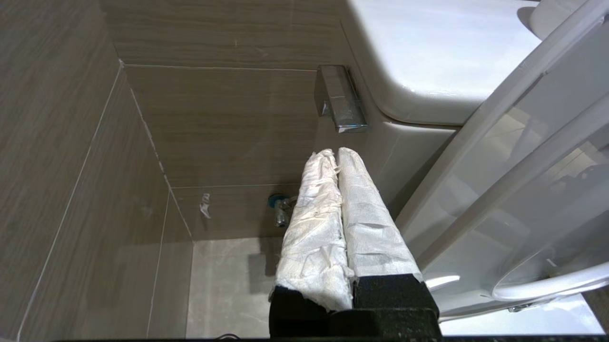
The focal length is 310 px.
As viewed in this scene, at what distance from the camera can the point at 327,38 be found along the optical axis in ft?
1.525

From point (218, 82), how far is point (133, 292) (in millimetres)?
355

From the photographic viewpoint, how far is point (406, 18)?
0.948 ft

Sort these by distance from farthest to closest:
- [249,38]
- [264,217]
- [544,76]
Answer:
1. [264,217]
2. [249,38]
3. [544,76]

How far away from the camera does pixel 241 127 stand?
1.908 ft

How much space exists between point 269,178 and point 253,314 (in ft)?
1.180

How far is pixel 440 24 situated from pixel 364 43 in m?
0.086

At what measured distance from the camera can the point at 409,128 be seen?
0.783ft

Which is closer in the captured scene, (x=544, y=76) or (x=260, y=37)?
(x=544, y=76)

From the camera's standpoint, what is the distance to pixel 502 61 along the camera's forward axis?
0.846 feet

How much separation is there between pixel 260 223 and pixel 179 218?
20.9cm

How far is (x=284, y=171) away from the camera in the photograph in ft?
2.278

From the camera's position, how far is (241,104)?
54.1 cm

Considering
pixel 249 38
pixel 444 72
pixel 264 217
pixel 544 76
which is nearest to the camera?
pixel 544 76

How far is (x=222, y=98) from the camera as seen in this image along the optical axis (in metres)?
0.528

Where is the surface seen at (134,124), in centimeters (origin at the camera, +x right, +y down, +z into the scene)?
(-29.0, -8.4, 51.9)

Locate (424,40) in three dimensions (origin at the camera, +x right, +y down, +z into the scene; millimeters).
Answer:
(102, -114, 263)

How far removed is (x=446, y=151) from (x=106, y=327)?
0.438m

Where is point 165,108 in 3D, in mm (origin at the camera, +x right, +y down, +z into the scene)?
(-248, -115, 543)

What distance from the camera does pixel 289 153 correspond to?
0.650 meters

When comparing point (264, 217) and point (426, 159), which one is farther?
point (264, 217)

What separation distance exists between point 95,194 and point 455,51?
42.2 cm

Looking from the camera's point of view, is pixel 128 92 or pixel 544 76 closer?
pixel 544 76
